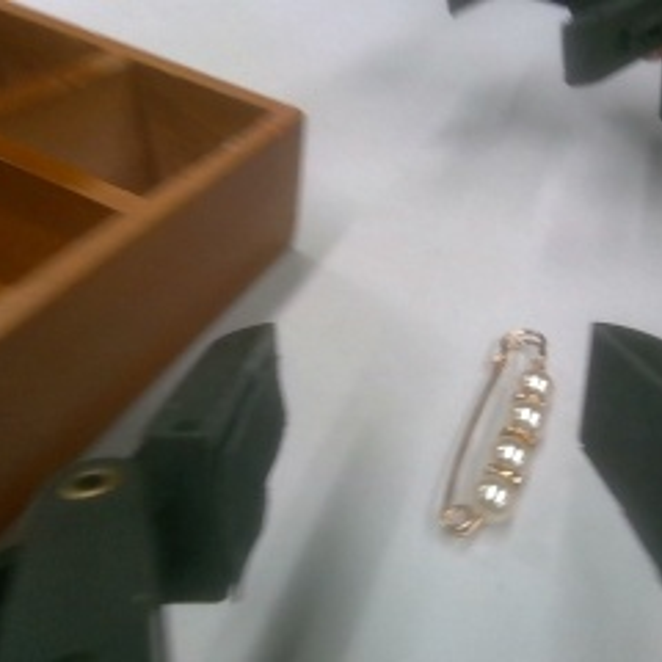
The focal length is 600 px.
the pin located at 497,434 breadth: 2.0 centimetres
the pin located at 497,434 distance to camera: 17.4 centimetres
